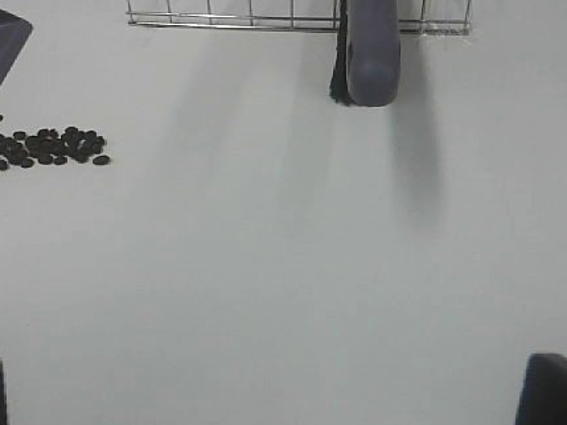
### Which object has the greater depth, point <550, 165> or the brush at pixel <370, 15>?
point <550, 165>

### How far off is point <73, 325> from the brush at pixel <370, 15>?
around 24.8 centimetres

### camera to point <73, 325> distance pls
around 39.6 centimetres

